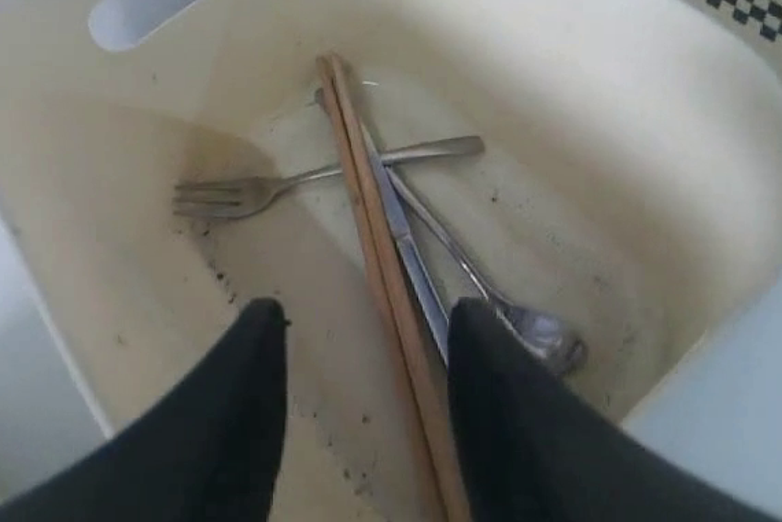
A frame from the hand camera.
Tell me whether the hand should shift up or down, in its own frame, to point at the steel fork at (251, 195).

Move down.

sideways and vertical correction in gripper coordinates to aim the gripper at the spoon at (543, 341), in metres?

You'd move 0.074 m right and 0.091 m down.

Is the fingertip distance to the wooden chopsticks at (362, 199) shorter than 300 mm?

Yes

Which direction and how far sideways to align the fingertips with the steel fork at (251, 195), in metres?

0.057 m left or so.

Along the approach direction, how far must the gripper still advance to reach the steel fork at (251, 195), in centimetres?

Roughly 22.2 cm ahead of the tips.

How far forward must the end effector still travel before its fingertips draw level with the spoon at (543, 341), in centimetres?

About 13.3 cm.

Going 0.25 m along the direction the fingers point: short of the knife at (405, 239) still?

No

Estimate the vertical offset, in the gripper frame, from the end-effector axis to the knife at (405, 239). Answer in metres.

It's 0.067 m down.

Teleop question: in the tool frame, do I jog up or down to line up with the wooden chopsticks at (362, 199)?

You'd move down.

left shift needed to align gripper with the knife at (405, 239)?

No

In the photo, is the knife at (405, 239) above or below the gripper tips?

The knife at (405, 239) appears above the gripper tips in the photo.

